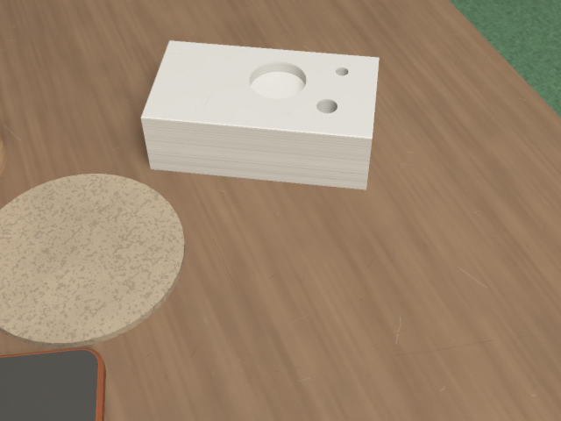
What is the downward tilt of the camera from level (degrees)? 50 degrees
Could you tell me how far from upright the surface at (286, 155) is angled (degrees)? 0 degrees
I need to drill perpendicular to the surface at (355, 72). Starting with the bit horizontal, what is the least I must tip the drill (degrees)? 90 degrees
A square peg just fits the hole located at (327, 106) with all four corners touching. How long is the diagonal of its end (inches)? 0.4 inches
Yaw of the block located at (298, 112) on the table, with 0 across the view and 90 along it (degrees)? 8 degrees
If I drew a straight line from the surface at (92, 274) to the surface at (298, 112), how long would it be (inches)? 4.7 inches
